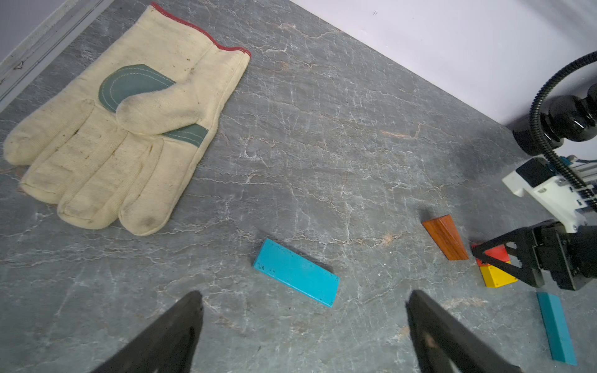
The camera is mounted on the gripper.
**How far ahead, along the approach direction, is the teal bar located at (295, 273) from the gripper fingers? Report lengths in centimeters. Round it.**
9

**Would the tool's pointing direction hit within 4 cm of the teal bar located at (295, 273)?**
No

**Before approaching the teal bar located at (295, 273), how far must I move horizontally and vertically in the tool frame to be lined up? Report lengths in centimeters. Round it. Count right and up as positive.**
[-1, -8]

